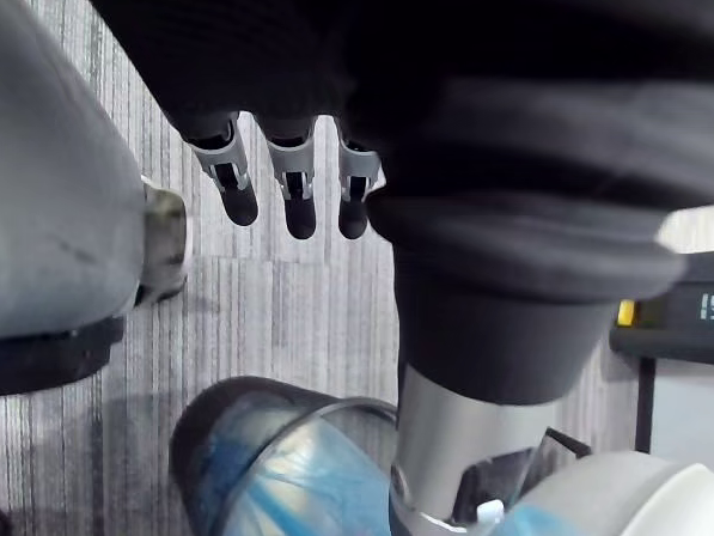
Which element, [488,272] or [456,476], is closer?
[488,272]

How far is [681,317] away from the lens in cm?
102.5

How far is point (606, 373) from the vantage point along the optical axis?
3.297ft

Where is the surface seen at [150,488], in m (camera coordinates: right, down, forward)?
(-0.252, 0.269, 0.438)

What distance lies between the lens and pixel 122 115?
1.436 ft

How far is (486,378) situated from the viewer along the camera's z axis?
0.064 meters

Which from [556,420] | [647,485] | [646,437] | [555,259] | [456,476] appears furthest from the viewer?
[646,437]

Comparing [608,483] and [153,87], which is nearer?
[153,87]

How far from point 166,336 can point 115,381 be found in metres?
0.070

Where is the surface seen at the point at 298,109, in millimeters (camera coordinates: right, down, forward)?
(-12, -33, 77)

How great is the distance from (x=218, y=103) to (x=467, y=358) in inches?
2.90

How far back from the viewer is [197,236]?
1.550 ft

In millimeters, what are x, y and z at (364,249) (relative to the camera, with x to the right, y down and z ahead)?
(12, -30, 592)

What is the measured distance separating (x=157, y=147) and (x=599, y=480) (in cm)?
85.2

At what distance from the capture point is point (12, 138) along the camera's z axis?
0.139m

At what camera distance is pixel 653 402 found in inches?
47.49

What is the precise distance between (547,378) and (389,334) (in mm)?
561

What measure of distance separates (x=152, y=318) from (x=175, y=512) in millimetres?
246

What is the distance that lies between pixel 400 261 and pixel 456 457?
0.142 feet

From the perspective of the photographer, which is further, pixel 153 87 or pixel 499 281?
pixel 153 87

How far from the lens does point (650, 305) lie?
1101mm

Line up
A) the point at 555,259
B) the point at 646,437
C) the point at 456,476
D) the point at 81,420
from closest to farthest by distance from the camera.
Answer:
the point at 555,259
the point at 456,476
the point at 81,420
the point at 646,437

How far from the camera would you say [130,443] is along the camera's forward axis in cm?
43.1
